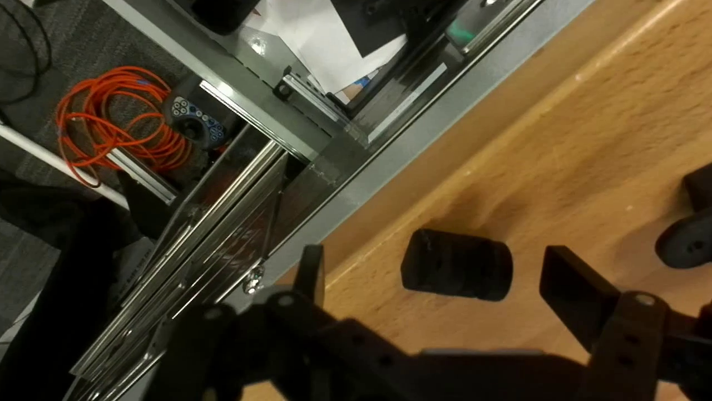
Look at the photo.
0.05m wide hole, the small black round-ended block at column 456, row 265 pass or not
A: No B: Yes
B
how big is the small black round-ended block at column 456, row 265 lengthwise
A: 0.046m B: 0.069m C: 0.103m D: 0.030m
A
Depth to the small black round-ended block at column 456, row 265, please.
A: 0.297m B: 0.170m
B
